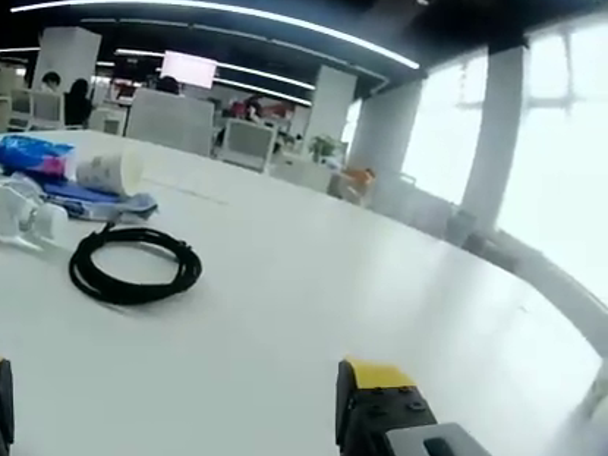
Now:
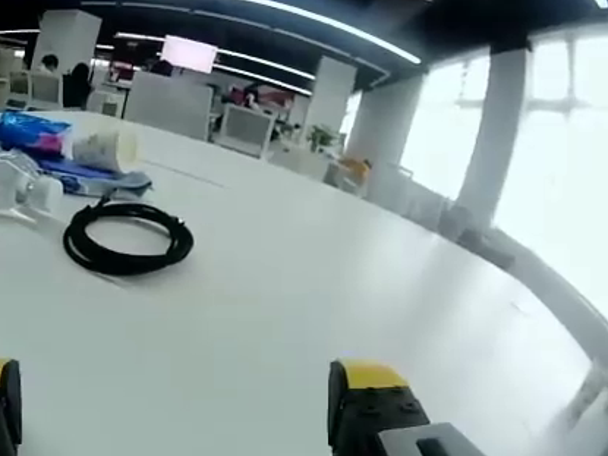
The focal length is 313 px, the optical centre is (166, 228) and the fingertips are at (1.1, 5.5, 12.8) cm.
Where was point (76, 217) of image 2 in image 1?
[82, 244]
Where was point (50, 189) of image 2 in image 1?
[54, 217]
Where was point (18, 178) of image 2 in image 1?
[21, 205]
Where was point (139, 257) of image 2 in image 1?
[147, 286]
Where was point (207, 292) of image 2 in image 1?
[214, 315]
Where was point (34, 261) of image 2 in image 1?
[37, 289]
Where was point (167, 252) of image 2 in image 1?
[175, 280]
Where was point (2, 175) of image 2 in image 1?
[4, 202]
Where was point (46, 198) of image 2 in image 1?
[50, 226]
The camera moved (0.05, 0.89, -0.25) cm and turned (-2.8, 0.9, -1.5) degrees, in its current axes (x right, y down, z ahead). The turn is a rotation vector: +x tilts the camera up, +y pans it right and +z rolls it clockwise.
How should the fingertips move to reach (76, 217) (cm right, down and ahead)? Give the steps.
Same point in image 1: (82, 244)
Lens distortion: small
Corrected for the turn = (82, 244) rotated by (2.8, -0.9, 1.5) degrees = (77, 226)
Shift in y = 226 - 217 = 9 px, too small to triangulate
Depth by eye ~ 29.0 cm
Right of the camera ~ -8.6 cm
Down from the camera ~ -1.1 cm
Offset = (right, down, depth) - fingertips = (-8.6, -1.1, 29.0) - (1.1, 5.5, 12.8) = (-9.7, -6.6, 16.2) cm
Is that point where the fingertips would close? no
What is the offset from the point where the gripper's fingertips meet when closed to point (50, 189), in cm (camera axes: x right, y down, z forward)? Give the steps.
Same point in image 1: (54, 217)
Lens distortion: small
Corrected for the turn = (54, 217) rotated by (2.8, -0.9, 1.5) degrees = (49, 199)
Shift in y = 199 - 189 = 10 px
Pixels from centre = 199 - 228 = -29 px
Depth = (focal length * move down - pixels from centre * move ahead) / shift = (313 * 0.89 - (-29) * (-0.25)) / 10 = (278.57 - 7.25) / 10 = 271.32 / 10 = 27.1 cm
Right of the camera ~ -10.7 cm
Down from the camera ~ -3.6 cm
Offset = (right, down, depth) - fingertips = (-10.7, -3.6, 27.1) - (1.1, 5.5, 12.8) = (-11.8, -9.1, 14.3) cm
Is that point where the fingertips would close? no
